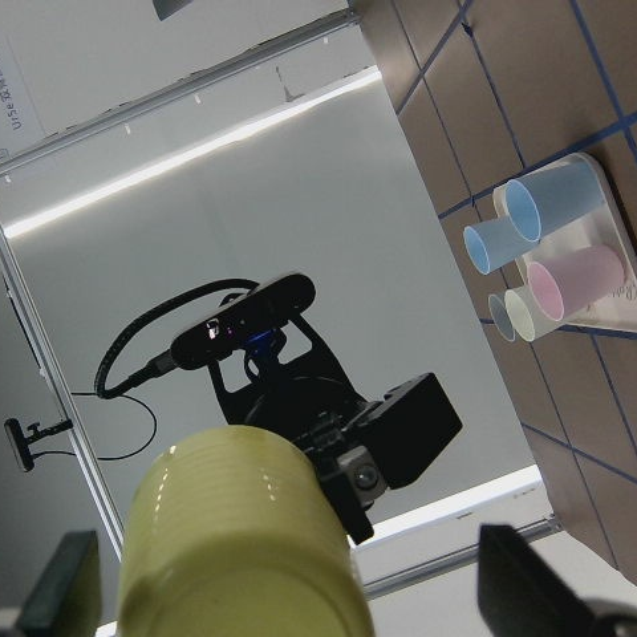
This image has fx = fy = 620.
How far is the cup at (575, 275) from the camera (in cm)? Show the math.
Actual size ≈ 6.3 cm
Endpoints: (570, 254), (584, 307)
Apparent size = √((584 − 570)² + (307 − 254)²) = 55 px
Depth = focal length × actual size / apparent size = 620 × 6.3 / 55 = 71.0 cm
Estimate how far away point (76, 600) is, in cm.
12.5
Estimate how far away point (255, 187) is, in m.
2.619
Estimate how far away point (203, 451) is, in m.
0.180
